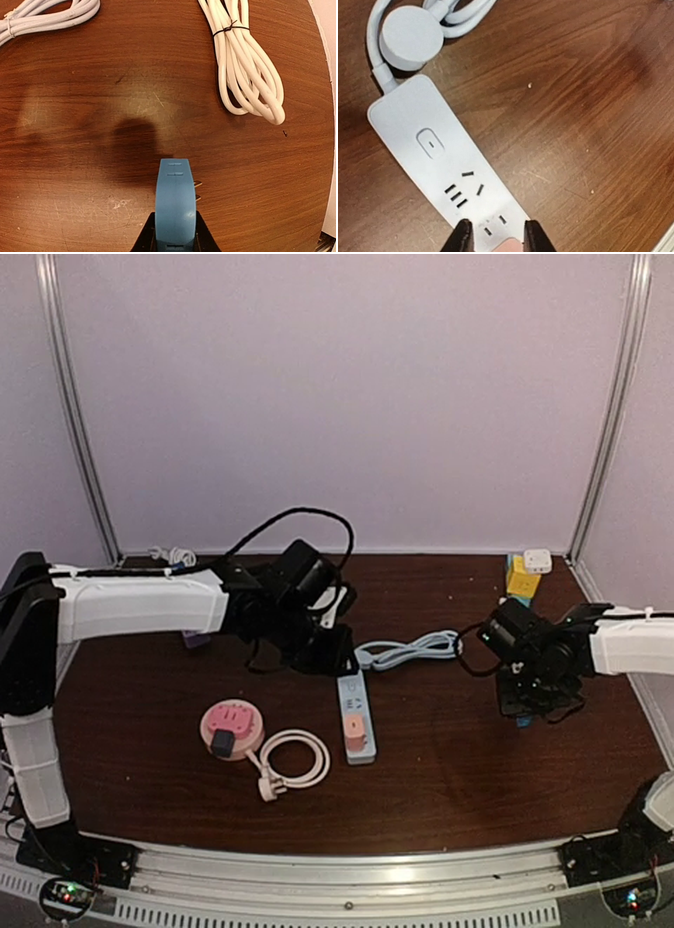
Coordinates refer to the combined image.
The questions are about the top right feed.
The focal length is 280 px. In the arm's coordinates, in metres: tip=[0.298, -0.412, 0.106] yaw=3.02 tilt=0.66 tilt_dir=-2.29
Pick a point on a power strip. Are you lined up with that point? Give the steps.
Power strip: at (441, 167)
Going straight down, the gripper lands at: (451, 187)
Offset right in the picture: about -0.007 m
Offset up in the picture: about 0.013 m
Picture right, in the arm's axes = (cos(yaw), sin(yaw)) = (cos(3.02), sin(3.02)) = (-0.993, 0.121)
Picture up, in the arm's axes = (-sin(yaw), cos(yaw)) = (-0.121, -0.993)
Move = offset right * picture right + offset up * picture up = -0.007 * (-0.993, 0.121) + 0.013 * (-0.121, -0.993) = (0.005, -0.014) m
Goal = tip + move = (0.298, -0.412) + (0.005, -0.014) = (0.303, -0.426) m
Length of the move = sqrt(0.005^2 + (-0.014)^2) = 0.015 m
Lined up (within 0.02 m)? 0.015 < 0.02, so yes
